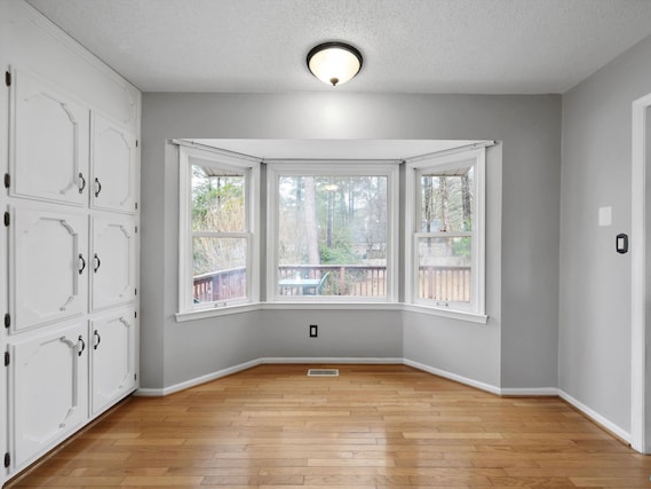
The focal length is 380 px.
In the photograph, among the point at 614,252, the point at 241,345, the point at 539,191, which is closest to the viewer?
the point at 614,252

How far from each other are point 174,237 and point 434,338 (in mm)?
2508

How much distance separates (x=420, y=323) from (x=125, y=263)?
2652 millimetres

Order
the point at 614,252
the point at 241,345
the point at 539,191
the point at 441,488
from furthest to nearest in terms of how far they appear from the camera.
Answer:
the point at 241,345 → the point at 539,191 → the point at 614,252 → the point at 441,488

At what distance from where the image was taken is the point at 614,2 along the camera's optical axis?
196 centimetres

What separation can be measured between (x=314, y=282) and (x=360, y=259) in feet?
1.78

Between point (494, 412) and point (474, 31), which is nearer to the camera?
point (474, 31)

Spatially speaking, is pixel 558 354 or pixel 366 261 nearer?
pixel 558 354

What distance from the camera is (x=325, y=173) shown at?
3.86 meters

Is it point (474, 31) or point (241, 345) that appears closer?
point (474, 31)

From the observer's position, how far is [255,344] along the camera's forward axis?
379cm

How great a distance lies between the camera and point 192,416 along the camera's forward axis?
2.72 metres

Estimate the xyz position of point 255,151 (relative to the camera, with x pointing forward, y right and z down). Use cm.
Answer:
(348, -64, -86)

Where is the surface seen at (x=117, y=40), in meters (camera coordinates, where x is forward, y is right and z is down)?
(2.38, -1.31, -1.28)

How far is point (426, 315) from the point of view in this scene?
362cm

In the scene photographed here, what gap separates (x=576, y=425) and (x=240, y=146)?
334 cm

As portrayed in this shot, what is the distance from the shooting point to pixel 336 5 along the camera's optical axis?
79.3 inches

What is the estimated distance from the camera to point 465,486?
1.94m

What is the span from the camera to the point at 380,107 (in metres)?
3.11

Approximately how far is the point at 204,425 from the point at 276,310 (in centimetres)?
141

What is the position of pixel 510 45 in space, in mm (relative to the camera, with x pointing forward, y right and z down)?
(2368, 1177, -1262)

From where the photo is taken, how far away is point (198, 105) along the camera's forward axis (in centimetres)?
313

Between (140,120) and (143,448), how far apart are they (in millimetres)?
2415
